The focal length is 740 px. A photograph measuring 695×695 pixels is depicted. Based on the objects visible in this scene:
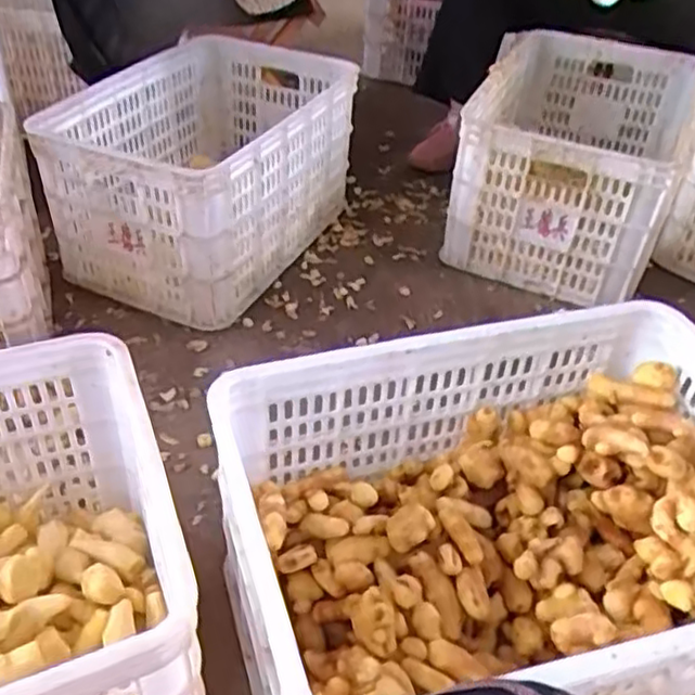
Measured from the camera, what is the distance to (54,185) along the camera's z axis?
112.9 centimetres

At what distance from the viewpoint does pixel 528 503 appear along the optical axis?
806mm

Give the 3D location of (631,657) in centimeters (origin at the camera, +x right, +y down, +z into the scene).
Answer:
(19.9, 21.8, 53.3)

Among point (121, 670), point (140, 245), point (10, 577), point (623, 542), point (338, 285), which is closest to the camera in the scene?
point (121, 670)

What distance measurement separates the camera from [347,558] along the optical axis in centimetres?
76.2

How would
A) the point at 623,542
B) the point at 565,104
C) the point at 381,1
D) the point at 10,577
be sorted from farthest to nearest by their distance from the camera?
the point at 381,1
the point at 565,104
the point at 623,542
the point at 10,577

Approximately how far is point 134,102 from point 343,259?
1.530 feet

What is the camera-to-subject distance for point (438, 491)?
2.617 feet

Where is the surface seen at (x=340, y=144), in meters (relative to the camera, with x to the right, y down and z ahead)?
(-0.013, -0.385, 1.392)

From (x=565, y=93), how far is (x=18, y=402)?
1.361m

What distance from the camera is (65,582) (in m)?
0.749

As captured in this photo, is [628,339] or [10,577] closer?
[10,577]

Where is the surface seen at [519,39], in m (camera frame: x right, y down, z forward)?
(0.371, -0.666, 1.601)

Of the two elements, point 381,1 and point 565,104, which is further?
point 381,1

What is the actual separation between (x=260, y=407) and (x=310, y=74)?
962 mm

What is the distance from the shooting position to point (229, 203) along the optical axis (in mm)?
1061

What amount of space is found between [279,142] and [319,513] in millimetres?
614

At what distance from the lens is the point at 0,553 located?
76.3 cm

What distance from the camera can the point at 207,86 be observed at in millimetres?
1471

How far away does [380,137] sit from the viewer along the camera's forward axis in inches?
68.57

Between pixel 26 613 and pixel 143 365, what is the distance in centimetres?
48.7

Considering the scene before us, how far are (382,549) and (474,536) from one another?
9.6 cm

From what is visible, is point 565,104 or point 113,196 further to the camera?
point 565,104
